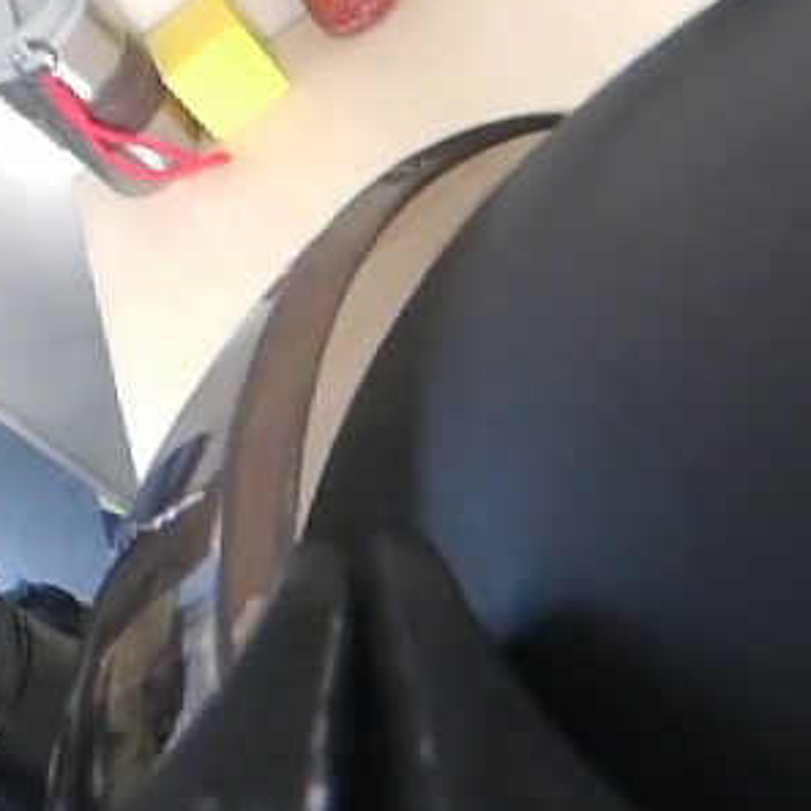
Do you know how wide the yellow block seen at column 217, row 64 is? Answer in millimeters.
54
